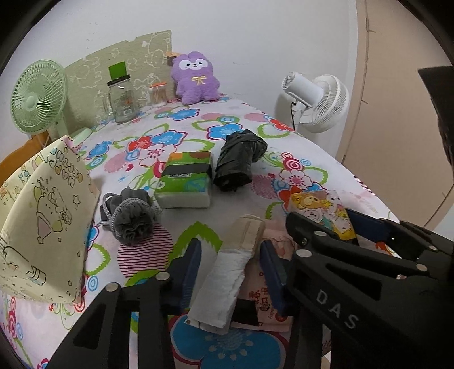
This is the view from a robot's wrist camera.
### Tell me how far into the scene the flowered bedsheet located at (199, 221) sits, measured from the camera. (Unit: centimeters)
16.3 centimeters

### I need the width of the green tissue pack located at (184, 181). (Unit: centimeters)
5.4 centimeters

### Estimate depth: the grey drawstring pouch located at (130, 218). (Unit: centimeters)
12.6 centimeters

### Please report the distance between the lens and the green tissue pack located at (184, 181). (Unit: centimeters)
16.5 centimeters

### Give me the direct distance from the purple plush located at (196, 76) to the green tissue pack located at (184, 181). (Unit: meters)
0.440 meters

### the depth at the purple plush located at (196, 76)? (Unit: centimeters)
42.6 centimeters

